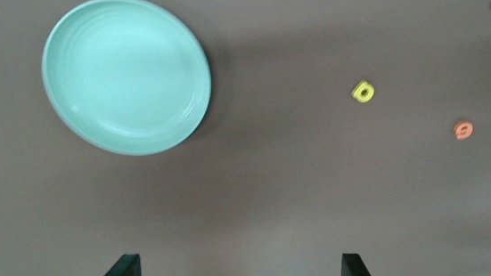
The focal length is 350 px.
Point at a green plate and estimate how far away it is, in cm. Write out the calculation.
Location: (127, 80)
Edges: (65, 15), (187, 136)
Size in pixels = sqrt((187 - 65)**2 + (136 - 15)**2) = 172 px
Real size ~ 19.7 cm
Distance from the camera = focal length * real size / size in pixels = 350 * 19.7 / 172 = 40.1 cm
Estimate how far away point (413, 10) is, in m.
0.44
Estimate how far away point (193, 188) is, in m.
0.52
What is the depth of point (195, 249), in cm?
56.7
